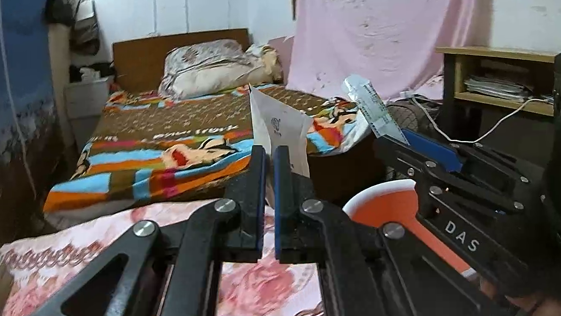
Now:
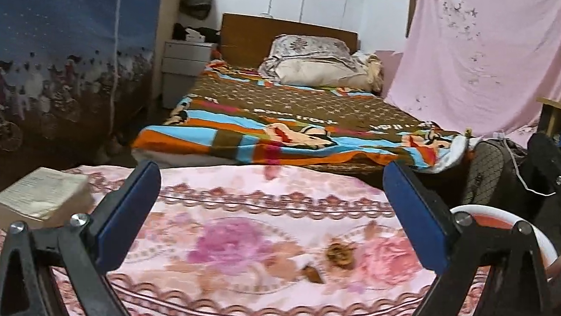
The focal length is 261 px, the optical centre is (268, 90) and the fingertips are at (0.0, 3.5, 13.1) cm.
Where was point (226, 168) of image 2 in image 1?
[103, 219]
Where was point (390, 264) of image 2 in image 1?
[260, 291]
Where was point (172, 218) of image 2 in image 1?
[63, 281]
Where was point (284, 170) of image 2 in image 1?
[150, 210]
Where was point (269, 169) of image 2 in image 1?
[136, 212]
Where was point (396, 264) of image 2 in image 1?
[267, 290]
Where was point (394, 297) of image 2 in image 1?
out of view
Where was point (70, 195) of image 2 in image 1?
out of view
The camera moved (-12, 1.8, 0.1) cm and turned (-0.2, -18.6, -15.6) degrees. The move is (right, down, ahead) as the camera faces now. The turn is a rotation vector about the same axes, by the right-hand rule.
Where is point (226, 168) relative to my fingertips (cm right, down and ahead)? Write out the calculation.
In image 1: (103, 219)
Lens distortion: too large to triangulate
Estimated depth ≈ 34.9 cm
Right of the camera ≈ -5.9 cm
Down from the camera ≈ 11.0 cm
Offset = (right, down, depth) - fingertips = (-5.9, 11.0, 34.9) - (0.0, 3.5, 13.1) = (-5.9, 7.5, 21.8) cm
Between the fingers? no
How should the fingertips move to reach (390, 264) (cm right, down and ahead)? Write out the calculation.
In image 1: (260, 291)
Lens distortion: too large to triangulate
Estimated depth ≈ 19.9 cm
Right of the camera ≈ 12.3 cm
Down from the camera ≈ 17.8 cm
Offset = (right, down, depth) - fingertips = (12.3, 17.8, 19.9) - (0.0, 3.5, 13.1) = (12.3, 14.3, 6.8) cm
Between the fingers? no
